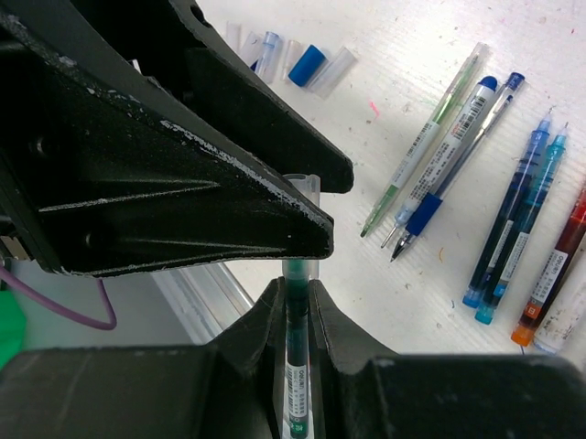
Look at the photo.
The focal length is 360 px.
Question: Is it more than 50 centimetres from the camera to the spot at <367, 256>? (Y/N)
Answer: N

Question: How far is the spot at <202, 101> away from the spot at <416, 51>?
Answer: ~18.1 centimetres

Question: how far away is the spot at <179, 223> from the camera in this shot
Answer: ~10.4 centimetres

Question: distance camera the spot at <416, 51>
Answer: ~24.5 centimetres

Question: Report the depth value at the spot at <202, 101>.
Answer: ~12.7 centimetres

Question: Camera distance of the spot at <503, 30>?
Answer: ~21.5 centimetres

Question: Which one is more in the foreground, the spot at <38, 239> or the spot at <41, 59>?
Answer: the spot at <41, 59>

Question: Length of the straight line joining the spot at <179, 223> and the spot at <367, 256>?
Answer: ~18.5 centimetres

